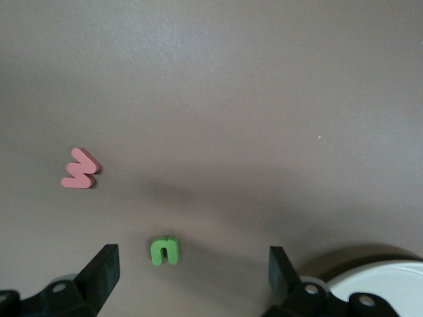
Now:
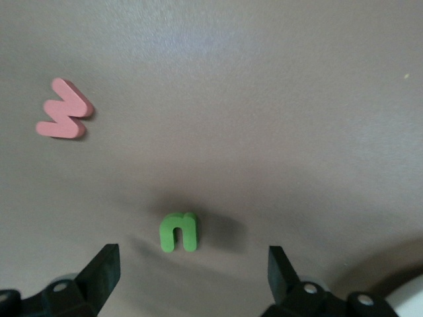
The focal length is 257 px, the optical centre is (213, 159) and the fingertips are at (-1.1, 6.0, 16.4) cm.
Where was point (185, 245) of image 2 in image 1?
[170, 260]
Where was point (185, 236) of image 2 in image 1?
[169, 253]
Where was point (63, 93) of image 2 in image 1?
[79, 158]
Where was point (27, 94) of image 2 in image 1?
[54, 158]
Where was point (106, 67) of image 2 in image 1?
[109, 137]
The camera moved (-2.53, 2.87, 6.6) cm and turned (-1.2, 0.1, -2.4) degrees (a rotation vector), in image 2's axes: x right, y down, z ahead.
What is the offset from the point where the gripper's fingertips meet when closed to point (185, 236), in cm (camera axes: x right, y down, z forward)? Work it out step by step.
In image 1: (169, 253)
Lens distortion: small
With the camera's turn undone = (169, 253) rotated by (1.2, -0.1, 2.4) degrees = (165, 245)
Shift in x = 165 - 185 = -20 px
Pixels from centre = 165 - 213 = -48 px
Depth = (focal length * move right - pixels from centre * move ahead) / shift = (257 * (-2.53) - (-48) * 6.6) / (-20) = (-650.21 - (-316.8)) / (-20) = -333.41 / (-20) = 16.7 cm
Right of the camera = (x - centre x) * depth / focal length = (185 - 213) * 16.7 / 257 = -1.8 cm
Down from the camera = (y - centre y) * depth / focal length = (236 - 159) * 16.7 / 257 = 5.0 cm
Offset = (right, down, depth) - fingertips = (-1.8, 5.0, 16.7) - (-1.1, 6.0, 16.4) = (-0.7, -1.0, 0.3) cm
If I closed now, would that point be between the fingertips? yes
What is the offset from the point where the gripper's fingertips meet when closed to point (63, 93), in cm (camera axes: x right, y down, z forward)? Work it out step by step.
In image 1: (79, 158)
Lens distortion: small
With the camera's turn undone = (79, 158) rotated by (1.2, -0.1, 2.4) degrees = (79, 147)
Shift in y = 147 - 93 = 54 px
Pixels from centre = 147 - 159 = -12 px
Depth = (focal length * move down - pixels from centre * move ahead) / shift = (257 * 2.87 - (-12) * 6.6) / 54 = (737.59 - (-79.2)) / 54 = 816.79 / 54 = 15.1 cm
Right of the camera = (x - centre x) * depth / focal length = (63 - 213) * 15.1 / 257 = -8.8 cm
Down from the camera = (y - centre y) * depth / focal length = (93 - 159) * 15.1 / 257 = -3.9 cm
Offset = (right, down, depth) - fingertips = (-8.8, -3.9, 15.1) - (-1.1, 6.0, 16.4) = (-7.7, -9.9, -1.3) cm
If I closed now, would that point be between the fingertips? no
